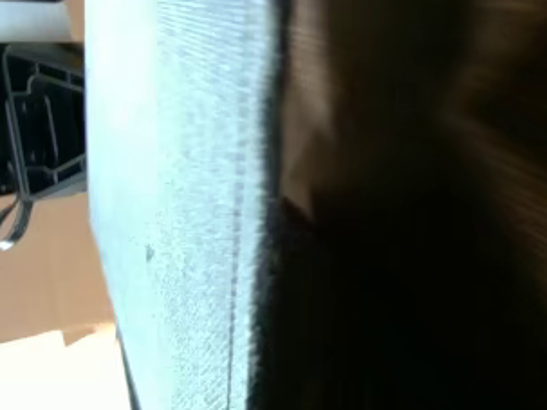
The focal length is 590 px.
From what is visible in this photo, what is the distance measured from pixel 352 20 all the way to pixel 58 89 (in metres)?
0.132

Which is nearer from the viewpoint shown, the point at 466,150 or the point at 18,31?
the point at 466,150

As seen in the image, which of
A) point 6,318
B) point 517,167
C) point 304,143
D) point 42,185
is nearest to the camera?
point 517,167

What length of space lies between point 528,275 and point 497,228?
0.044ft

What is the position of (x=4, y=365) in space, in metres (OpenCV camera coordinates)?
(-0.872, 0.527, 2.080)

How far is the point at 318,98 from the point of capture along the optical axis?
21.5 centimetres

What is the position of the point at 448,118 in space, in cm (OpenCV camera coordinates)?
(4.5, -2.2, 14.5)

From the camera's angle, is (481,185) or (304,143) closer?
(481,185)

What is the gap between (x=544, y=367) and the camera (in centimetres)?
12.7

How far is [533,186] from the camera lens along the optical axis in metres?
0.121

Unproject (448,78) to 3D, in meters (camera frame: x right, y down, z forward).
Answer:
(0.044, -0.032, 0.142)

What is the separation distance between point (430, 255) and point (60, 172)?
164 millimetres

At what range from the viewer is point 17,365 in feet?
6.886

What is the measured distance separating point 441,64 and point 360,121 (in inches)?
1.88

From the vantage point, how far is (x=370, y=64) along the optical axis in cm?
17.6

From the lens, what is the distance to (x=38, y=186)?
26.1 cm

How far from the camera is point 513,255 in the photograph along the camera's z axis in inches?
5.15

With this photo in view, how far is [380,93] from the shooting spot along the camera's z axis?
0.175 meters

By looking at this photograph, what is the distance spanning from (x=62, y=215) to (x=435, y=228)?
78.5cm

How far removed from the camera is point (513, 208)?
0.421ft

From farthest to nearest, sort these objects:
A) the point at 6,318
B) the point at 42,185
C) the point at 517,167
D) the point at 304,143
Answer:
the point at 6,318 > the point at 42,185 > the point at 304,143 > the point at 517,167

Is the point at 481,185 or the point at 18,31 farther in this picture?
the point at 18,31

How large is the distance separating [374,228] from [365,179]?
0.054 feet
